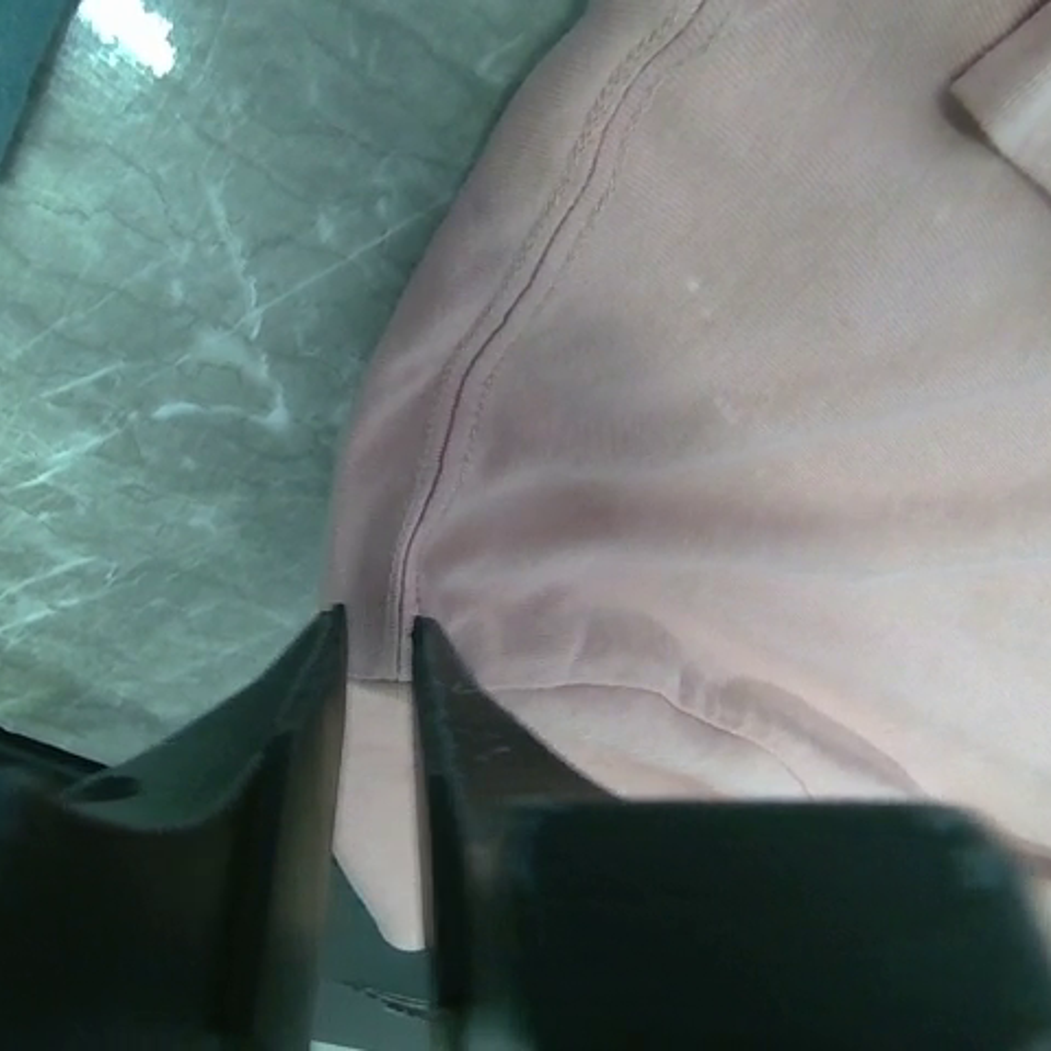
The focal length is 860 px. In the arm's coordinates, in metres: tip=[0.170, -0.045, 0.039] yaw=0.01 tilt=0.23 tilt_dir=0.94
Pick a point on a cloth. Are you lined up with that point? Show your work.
Cloth: at (734, 439)
Spot straight below the gripper: (369, 564)
Gap right in the picture ≈ 0.074 m
Gap up in the picture ≈ 0.015 m
Picture right, in the arm's axes = (cos(yaw), sin(yaw)) = (cos(0.01), sin(0.01)) = (1.000, 0.010)
Picture up, in the arm's axes = (-sin(yaw), cos(yaw)) = (-0.010, 1.000)
Move = gap right × picture right + gap up × picture up = 0.074 × (1.000, 0.010) + 0.015 × (-0.010, 1.000) = (0.074, 0.016) m
Target = tip + move = (0.170, -0.045) + (0.074, 0.016) = (0.244, -0.029) m
Length of the move = √(0.074² + 0.016²) = 0.076 m
Lined up (within 0.02 m)? 0.076 ≥ 0.02, so no
